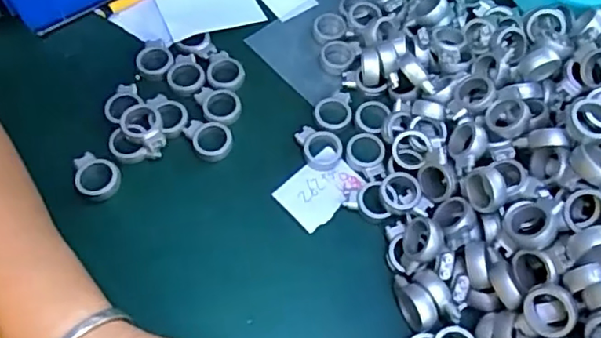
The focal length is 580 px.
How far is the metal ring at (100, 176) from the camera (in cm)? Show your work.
Endpoints: (92, 153), (92, 200)
Actual span ≈ 3.1 cm
Span in pixels = 200 − 153 = 47 px
Distance = focal length × actual span ÷ span in pixels = 580 × 3.1 ÷ 47 = 38.3 cm
